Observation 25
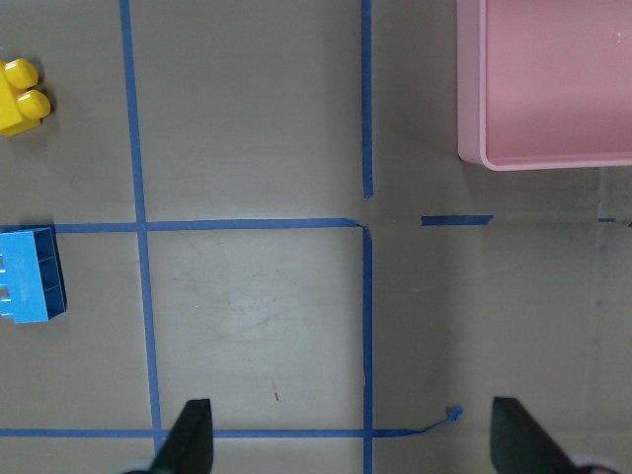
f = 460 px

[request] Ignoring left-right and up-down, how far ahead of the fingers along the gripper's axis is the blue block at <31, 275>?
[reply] 30.1cm
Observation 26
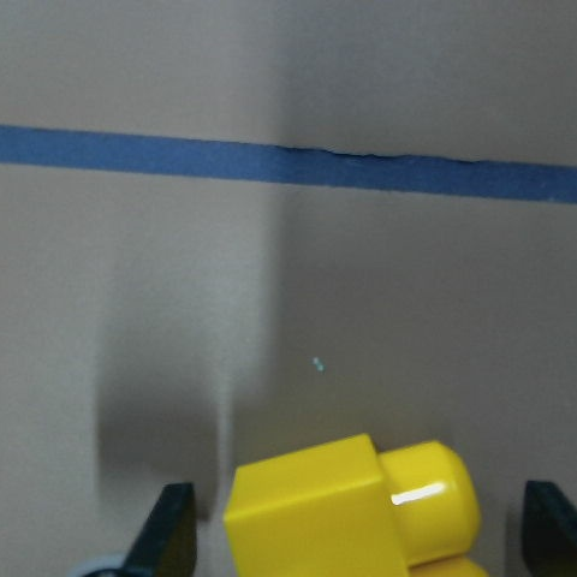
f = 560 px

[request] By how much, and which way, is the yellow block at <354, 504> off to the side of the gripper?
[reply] left 0.4cm
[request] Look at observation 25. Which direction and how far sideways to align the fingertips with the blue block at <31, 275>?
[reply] left 30.6cm
